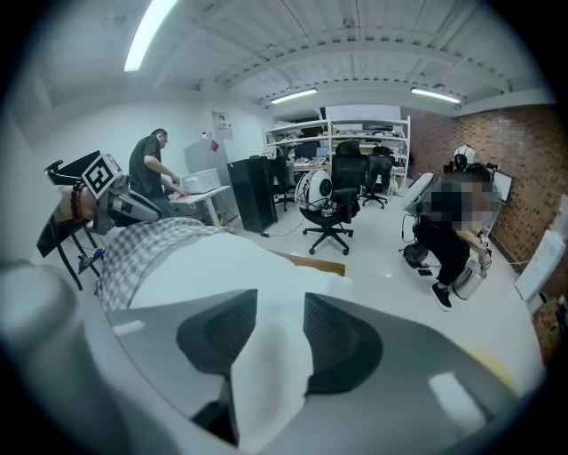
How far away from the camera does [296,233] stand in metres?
1.834

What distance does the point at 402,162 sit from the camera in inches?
95.89

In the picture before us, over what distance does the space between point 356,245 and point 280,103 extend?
441.7 centimetres

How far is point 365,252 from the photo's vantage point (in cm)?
133.5

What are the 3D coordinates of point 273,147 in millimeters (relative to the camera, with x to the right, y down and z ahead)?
(-156, -1219, 2021)

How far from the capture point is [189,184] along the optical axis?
4.522 feet

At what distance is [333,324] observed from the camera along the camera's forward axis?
72 millimetres

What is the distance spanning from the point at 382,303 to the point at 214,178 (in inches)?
82.47

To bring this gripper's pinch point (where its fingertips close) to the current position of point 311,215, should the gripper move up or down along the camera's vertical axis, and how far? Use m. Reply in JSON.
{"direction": "up", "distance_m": 0.134}

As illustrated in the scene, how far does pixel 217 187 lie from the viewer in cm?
155.1

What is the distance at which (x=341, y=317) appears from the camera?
69mm

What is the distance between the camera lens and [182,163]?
1.791 metres

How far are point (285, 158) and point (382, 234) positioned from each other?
1.860 m

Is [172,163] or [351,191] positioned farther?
[172,163]

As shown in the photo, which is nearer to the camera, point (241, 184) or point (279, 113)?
point (241, 184)

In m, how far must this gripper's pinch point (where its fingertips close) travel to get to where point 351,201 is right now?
1.218

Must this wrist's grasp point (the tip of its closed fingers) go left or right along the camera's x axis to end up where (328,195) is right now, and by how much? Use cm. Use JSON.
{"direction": "right", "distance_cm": 46.3}

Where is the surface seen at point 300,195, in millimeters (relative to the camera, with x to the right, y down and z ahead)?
(176, -296, 1388)

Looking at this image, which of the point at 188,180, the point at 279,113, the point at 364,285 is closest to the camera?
the point at 364,285

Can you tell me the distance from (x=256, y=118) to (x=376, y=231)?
3728 millimetres

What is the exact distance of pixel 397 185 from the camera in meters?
2.598

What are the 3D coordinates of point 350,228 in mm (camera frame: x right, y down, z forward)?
(923, 74, 1767)

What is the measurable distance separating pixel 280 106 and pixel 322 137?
71.77 inches

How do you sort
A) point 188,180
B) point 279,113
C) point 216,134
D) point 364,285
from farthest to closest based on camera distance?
1. point 279,113
2. point 216,134
3. point 188,180
4. point 364,285

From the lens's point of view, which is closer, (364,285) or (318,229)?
(364,285)

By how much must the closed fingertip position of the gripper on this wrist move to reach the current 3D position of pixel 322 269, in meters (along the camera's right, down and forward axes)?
(0.118, 0.079, 0.260)

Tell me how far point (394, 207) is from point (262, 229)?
2.468 meters
